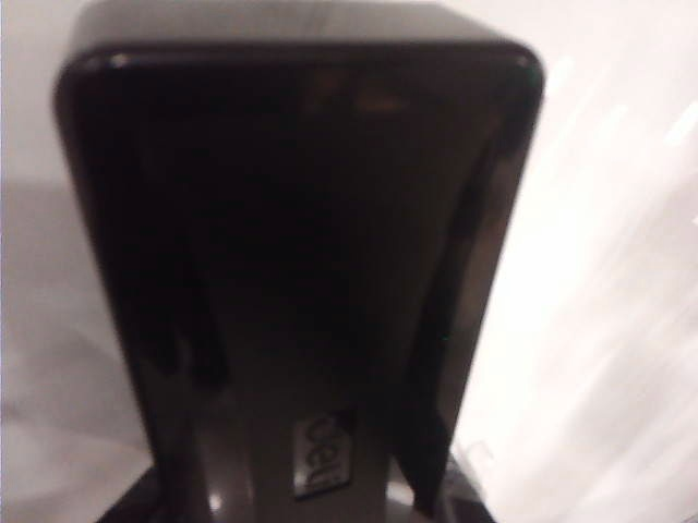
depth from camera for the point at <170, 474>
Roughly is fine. 0.07 metres
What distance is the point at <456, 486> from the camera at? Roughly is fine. 0.09 metres
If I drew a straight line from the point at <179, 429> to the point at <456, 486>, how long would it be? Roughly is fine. 0.05 metres
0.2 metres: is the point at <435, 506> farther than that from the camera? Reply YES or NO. NO
